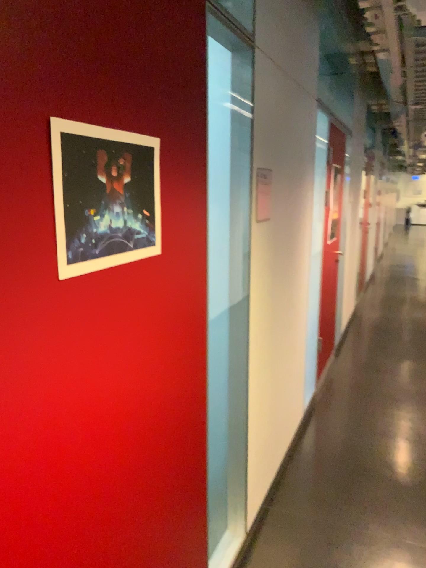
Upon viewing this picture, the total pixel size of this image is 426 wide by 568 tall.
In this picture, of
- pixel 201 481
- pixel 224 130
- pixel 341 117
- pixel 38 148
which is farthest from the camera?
pixel 341 117

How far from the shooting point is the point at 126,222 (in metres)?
1.05

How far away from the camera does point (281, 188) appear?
248 centimetres

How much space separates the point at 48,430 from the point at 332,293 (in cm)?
347

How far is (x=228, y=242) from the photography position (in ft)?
6.36

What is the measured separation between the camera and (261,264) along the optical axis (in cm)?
200

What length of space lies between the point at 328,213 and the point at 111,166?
9.89 ft

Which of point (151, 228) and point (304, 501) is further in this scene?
point (304, 501)

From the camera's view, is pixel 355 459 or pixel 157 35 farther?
pixel 355 459

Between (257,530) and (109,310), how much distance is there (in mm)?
1766

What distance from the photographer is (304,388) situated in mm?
3109

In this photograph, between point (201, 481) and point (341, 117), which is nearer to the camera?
point (201, 481)

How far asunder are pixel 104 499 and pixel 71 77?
0.87 m

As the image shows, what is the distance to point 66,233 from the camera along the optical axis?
86 centimetres

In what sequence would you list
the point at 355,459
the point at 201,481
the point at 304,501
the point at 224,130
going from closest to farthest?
the point at 201,481 → the point at 224,130 → the point at 304,501 → the point at 355,459

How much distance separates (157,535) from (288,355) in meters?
1.68

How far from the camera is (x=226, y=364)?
202cm

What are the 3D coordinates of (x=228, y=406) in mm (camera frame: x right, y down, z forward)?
(71, 558, 2070)

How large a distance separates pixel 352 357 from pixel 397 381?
58 cm

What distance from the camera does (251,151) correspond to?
188 centimetres

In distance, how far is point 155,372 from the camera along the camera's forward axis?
4.05 feet

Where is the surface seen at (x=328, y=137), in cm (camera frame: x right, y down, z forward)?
(86, -104, 353)

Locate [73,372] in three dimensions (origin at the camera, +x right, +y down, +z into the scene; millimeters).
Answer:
(-268, 183, 918)
